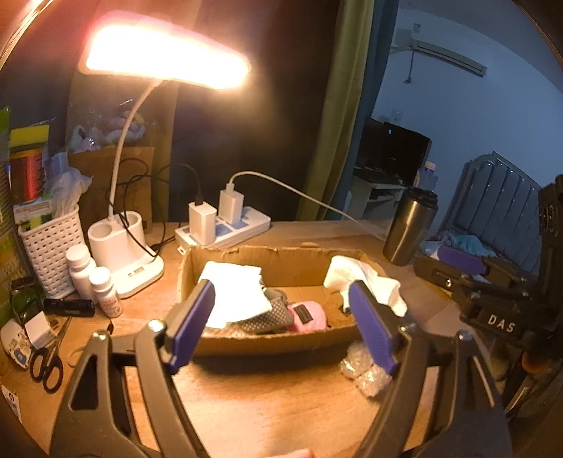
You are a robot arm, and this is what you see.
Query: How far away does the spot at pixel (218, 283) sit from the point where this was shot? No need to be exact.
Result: Roughly 21 cm.
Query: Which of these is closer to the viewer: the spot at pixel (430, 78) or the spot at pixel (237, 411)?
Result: The spot at pixel (237, 411) is closer to the camera.
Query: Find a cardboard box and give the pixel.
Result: (281, 340)
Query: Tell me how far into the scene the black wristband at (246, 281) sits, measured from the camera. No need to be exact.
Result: I can't tell, because I don't see any black wristband.
